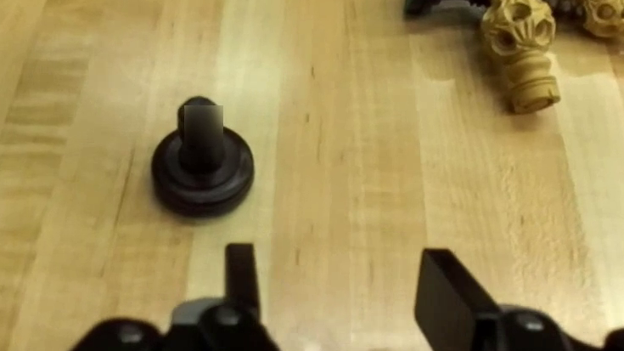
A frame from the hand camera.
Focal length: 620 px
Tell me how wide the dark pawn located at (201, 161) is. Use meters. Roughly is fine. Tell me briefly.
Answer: Probably around 0.03 metres.
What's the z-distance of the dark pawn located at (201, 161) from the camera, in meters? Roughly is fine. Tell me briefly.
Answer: Roughly 0.21 metres from the viewpoint.
